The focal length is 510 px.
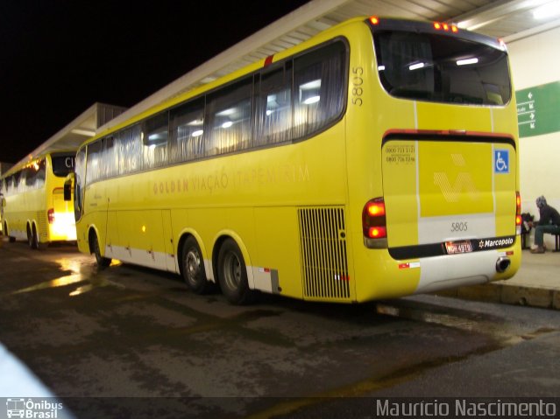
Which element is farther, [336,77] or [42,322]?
[42,322]

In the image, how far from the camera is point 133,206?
1105 centimetres

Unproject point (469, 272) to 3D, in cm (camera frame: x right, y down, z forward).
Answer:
(225, 75, 611)

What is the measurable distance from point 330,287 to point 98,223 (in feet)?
28.9

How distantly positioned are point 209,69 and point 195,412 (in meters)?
12.5

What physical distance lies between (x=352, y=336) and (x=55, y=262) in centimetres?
1194

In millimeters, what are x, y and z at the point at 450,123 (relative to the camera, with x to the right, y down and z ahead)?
(1999, -1005, 6002)

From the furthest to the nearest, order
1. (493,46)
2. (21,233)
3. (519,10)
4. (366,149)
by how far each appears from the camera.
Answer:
(21,233) → (519,10) → (493,46) → (366,149)

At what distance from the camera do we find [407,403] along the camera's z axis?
406 cm

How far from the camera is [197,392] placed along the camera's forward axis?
455 centimetres

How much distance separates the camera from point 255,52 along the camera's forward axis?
43.1 ft

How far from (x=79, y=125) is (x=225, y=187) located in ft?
73.4

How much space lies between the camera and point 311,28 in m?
11.3

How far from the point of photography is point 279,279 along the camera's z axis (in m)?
6.85

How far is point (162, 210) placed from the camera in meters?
9.90

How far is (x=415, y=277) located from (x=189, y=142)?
4.85 m

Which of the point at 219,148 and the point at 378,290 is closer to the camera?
the point at 378,290

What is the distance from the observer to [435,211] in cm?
591

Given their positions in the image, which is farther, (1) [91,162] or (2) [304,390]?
(1) [91,162]

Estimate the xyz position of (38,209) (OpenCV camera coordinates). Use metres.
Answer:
(-9.39, 0.00, 19.91)

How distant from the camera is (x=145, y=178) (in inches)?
411

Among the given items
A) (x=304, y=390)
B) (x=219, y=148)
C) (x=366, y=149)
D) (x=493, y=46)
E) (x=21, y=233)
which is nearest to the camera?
(x=304, y=390)

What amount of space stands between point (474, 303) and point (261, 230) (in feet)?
11.0
